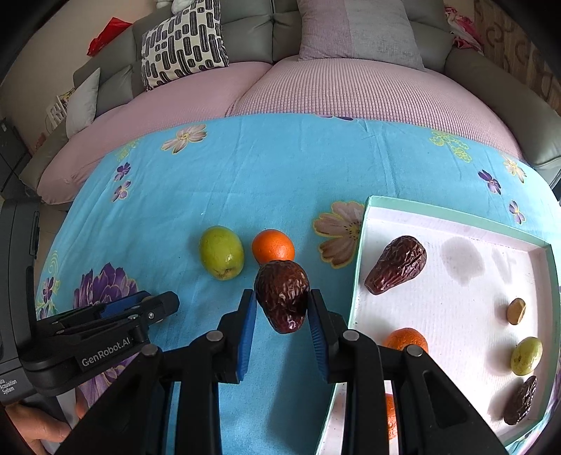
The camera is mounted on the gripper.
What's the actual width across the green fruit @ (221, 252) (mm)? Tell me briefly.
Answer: 38 mm, roughly.
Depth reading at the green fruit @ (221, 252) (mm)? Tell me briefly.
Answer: Looks like 168 mm.
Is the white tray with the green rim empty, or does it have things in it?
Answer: It has several things in it.
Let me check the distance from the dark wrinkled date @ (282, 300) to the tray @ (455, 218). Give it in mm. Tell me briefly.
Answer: Approximately 180 mm.
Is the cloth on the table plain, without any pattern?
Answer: No, it has flowers on it.
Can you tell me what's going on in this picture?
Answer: A black gripper with blue-tipped fingers is at a dark, wrinkled, round item on a blue floral tablecloth, beside a white tray with a green rim holding several fruit-like items, with a sofa behind.
